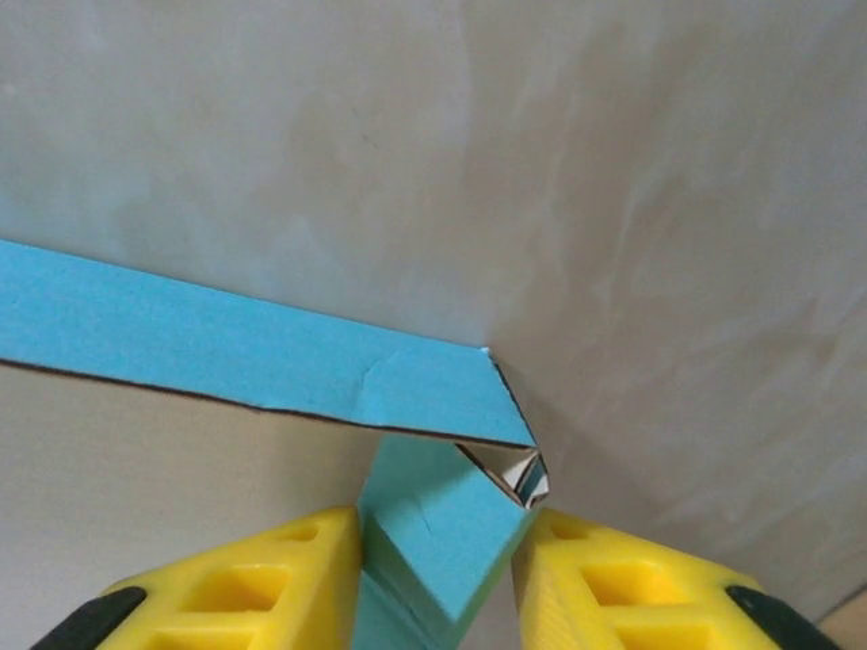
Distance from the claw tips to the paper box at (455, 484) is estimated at 2 centimetres.
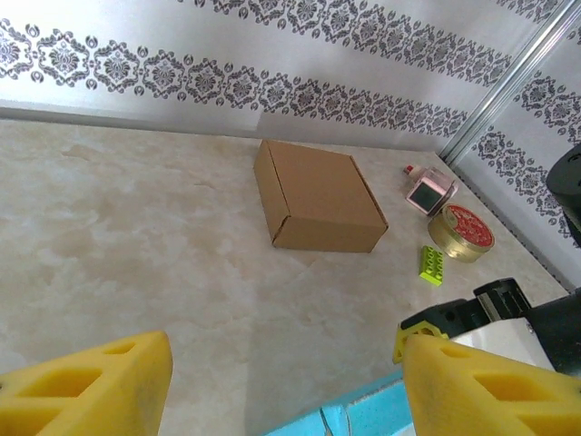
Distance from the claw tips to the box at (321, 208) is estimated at 36 centimetres.
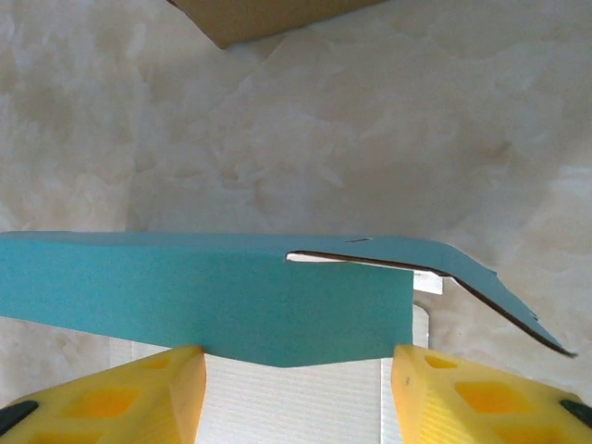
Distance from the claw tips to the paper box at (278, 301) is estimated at 2 centimetres.
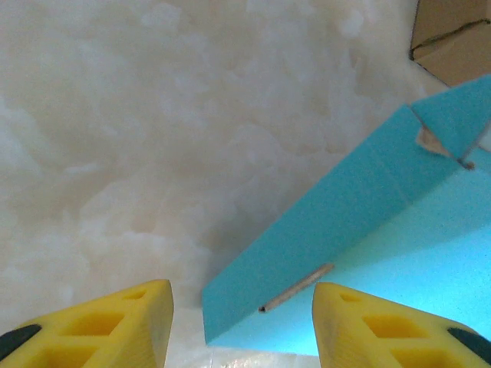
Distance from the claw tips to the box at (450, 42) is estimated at 23 centimetres.
